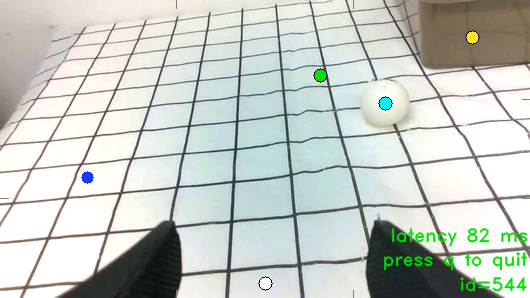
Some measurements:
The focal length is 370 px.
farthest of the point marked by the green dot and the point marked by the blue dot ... the point marked by the green dot
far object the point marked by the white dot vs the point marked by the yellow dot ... the point marked by the yellow dot
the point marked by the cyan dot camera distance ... 311 millimeters
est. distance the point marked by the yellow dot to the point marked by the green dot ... 145 millimeters
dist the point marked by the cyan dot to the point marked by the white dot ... 175 millimeters
